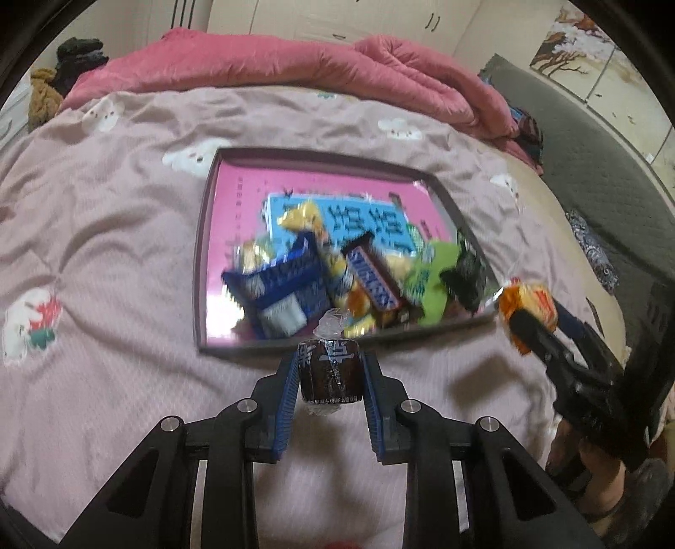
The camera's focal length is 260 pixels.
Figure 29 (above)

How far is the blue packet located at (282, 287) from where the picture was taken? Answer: ~16.8 centimetres
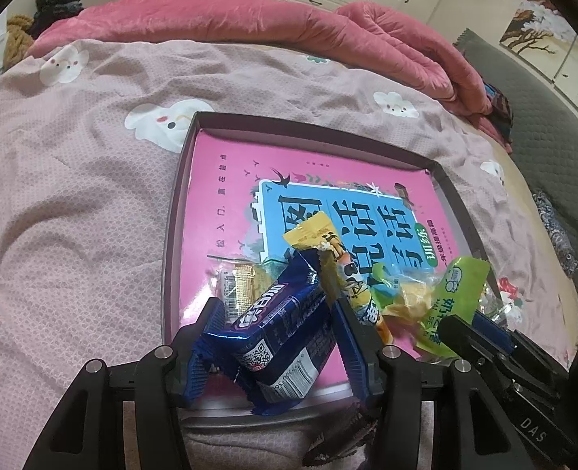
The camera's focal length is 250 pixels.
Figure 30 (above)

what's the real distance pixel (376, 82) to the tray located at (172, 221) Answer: ~44.2 centimetres
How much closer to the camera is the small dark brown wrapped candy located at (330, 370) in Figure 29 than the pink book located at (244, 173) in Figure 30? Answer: 9.4 centimetres
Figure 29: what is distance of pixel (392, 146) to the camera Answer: ~37.5 centimetres
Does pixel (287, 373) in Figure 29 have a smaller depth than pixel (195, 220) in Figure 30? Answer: Yes
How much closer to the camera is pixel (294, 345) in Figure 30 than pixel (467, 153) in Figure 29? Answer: 41.6 centimetres
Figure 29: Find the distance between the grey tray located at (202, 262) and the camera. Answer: ~18.6 centimetres
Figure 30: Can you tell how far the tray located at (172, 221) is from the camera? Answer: ~13.6 centimetres
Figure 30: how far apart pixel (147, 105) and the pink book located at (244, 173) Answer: ~14.0 centimetres
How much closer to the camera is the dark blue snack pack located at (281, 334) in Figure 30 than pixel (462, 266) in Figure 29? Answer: 10.8 centimetres
